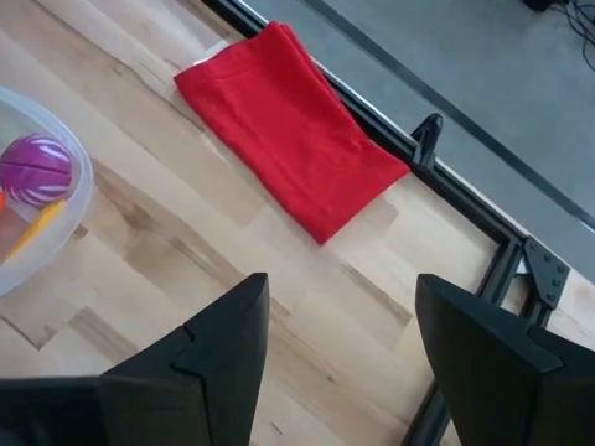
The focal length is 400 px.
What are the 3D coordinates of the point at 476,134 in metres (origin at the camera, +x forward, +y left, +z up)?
(1.787, -0.809, 0.400)

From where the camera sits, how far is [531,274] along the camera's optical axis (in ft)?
1.36

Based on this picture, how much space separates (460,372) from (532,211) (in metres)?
1.89

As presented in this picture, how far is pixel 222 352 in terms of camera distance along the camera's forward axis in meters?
0.07

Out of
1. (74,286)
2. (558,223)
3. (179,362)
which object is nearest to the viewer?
(179,362)

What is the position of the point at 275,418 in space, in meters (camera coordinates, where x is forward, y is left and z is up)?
(0.324, 0.017, -0.156)

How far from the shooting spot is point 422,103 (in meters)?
1.77

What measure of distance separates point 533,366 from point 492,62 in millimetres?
2323

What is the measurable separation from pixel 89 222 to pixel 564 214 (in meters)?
1.94

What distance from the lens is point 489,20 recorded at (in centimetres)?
213.3

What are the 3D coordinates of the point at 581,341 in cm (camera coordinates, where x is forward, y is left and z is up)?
(41.5, -30.3, -12.6)

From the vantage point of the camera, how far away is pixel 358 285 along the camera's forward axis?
0.38m

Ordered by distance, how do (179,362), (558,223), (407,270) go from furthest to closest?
1. (558,223)
2. (407,270)
3. (179,362)

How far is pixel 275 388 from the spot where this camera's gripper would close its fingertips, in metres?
0.26

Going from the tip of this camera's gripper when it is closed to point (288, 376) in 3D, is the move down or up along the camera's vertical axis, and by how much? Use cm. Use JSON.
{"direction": "down", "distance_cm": 11.0}

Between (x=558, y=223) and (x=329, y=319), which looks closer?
(x=329, y=319)

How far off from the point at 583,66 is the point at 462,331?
109.99 inches

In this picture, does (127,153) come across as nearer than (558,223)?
Yes

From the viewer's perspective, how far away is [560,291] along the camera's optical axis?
16.42 inches

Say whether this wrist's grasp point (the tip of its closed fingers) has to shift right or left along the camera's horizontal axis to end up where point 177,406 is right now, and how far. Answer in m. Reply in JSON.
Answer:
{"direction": "left", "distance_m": 0.030}

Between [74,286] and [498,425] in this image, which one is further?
[74,286]

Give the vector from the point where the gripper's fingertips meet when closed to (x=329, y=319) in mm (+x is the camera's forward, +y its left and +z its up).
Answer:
(256, -13, -68)

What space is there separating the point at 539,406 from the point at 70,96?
0.44m

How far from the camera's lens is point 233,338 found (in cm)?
7.1

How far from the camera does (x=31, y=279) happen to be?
0.32 metres

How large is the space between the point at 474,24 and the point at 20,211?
234.7 centimetres

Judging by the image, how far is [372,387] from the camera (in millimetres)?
352
